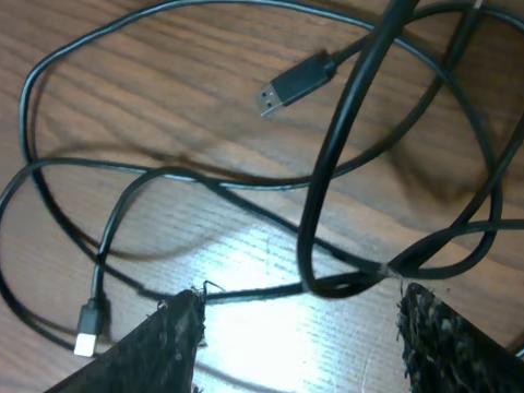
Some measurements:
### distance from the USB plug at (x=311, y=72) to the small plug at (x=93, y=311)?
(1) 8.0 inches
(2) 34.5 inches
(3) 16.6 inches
(1)

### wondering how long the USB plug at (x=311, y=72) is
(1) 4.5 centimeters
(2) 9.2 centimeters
(1)

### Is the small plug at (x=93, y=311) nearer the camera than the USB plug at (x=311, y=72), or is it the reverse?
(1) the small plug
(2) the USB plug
(2)

